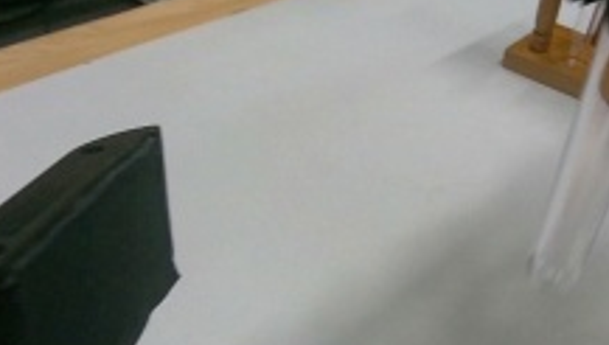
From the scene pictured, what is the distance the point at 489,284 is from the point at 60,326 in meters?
0.23

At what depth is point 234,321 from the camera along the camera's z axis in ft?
0.86

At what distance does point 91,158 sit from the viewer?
0.297ft

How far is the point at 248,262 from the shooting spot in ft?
0.93

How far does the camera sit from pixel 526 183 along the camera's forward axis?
1.057 ft

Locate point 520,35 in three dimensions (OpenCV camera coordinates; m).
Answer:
(0.171, -0.109, 0.460)

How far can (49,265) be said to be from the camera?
7.2 cm

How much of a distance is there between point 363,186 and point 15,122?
20.6cm

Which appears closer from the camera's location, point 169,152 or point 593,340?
point 593,340

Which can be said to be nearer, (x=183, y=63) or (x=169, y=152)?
(x=169, y=152)

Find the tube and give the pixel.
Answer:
[590, 164]

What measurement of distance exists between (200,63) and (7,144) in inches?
5.10

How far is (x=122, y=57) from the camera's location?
1.411 feet

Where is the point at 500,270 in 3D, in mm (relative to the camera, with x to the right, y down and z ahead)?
(91, 46, 277)

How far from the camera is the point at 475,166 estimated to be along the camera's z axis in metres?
0.33

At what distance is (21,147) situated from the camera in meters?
0.35

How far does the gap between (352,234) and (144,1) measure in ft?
5.90

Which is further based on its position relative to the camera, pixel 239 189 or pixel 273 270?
pixel 239 189
